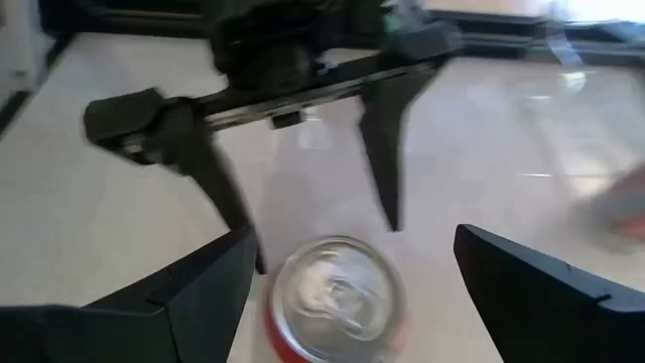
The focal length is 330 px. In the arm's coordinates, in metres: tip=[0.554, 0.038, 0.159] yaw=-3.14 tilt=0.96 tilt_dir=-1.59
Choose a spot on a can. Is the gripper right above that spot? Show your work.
Can: at (335, 314)
Spot straight below the gripper: (334, 329)
Error right in the picture ≈ 0.001 m
Error up in the picture ≈ 0.011 m
Picture right, in the arm's axes = (cos(yaw), sin(yaw)) = (cos(-3.14), sin(-3.14)) = (-1.000, -0.002)
Picture up, in the arm's axes = (-sin(yaw), cos(yaw)) = (0.002, -1.000)
Move = error right · picture right + error up · picture up = 0.001 · (-1.000, -0.002) + 0.011 · (0.002, -1.000) = (-0.001, -0.011) m
New position = tip + move = (0.554, 0.038) + (-0.001, -0.011) = (0.553, 0.027) m
Length of the move = √((-0.001)² + (-0.011)²) = 0.011 m
Lined up (within 0.02 m)? 0.011 < 0.02, so yes
